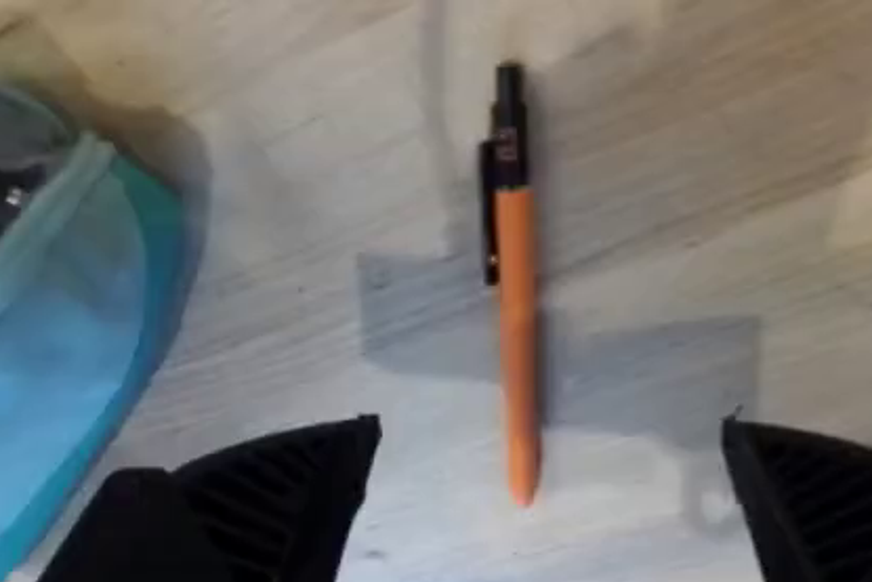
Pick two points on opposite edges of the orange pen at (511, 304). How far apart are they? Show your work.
True size: about 14.4 cm
Endpoints: (502, 64), (519, 502)
Size in pixels = sqrt((519 - 502)^2 + (502 - 64)^2) = 438 px
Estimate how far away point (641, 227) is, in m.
0.23
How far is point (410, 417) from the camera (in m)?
0.27
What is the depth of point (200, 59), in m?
0.23
